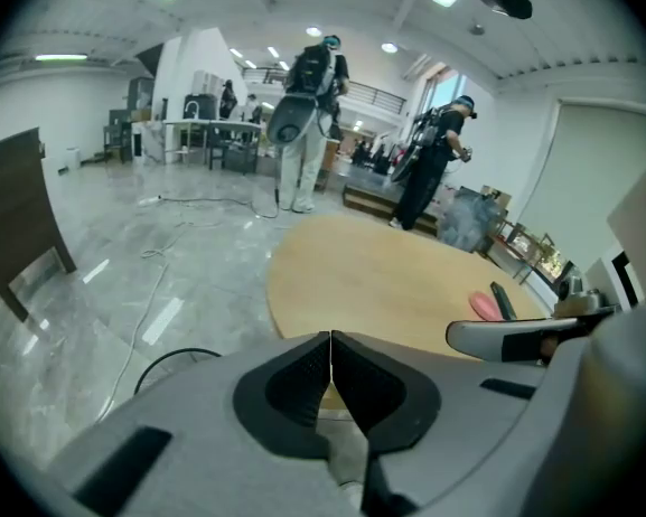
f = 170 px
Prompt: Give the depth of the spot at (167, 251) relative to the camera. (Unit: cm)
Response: Around 75.5 cm.

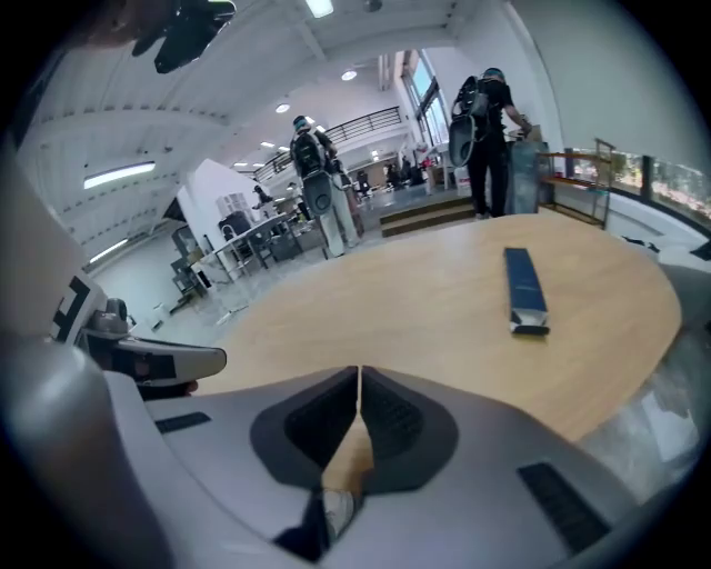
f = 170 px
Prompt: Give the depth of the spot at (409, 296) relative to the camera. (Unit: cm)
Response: Around 26.0 cm.

